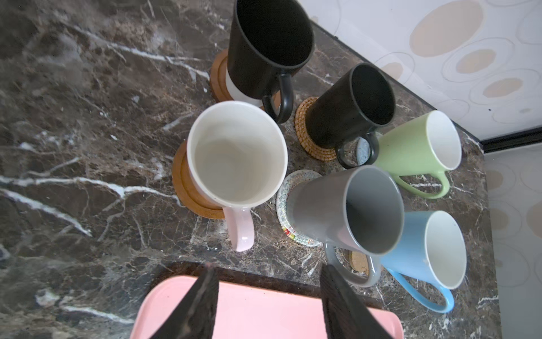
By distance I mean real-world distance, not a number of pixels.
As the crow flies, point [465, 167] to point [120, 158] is 73.8 cm.
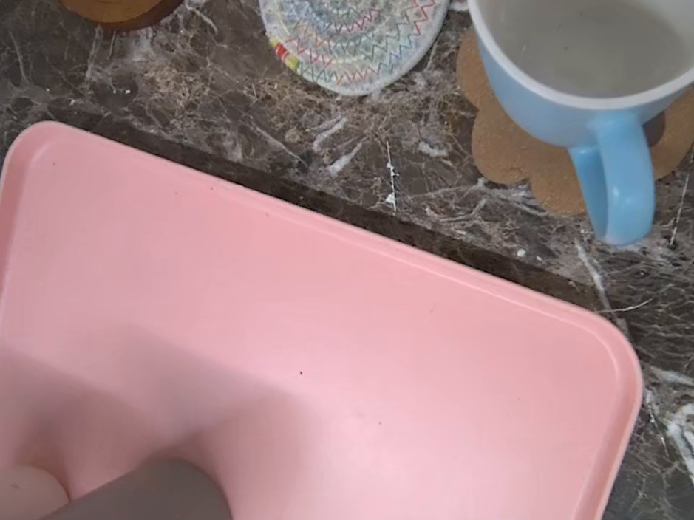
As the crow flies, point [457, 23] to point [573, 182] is 9.8 cm.
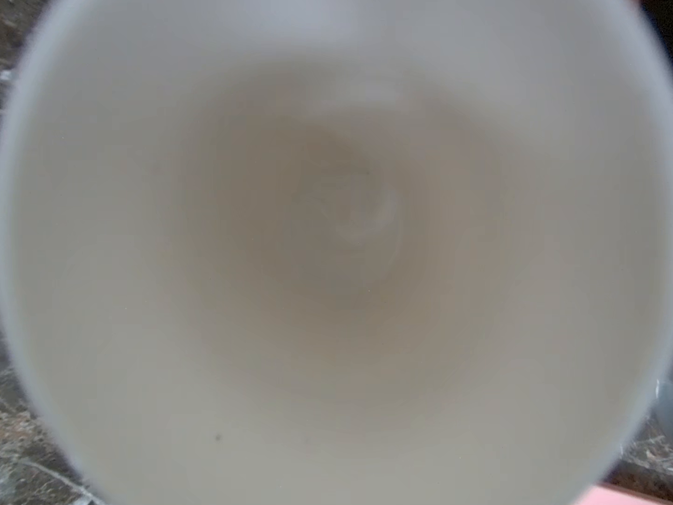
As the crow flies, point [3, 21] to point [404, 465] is 22.5 cm.
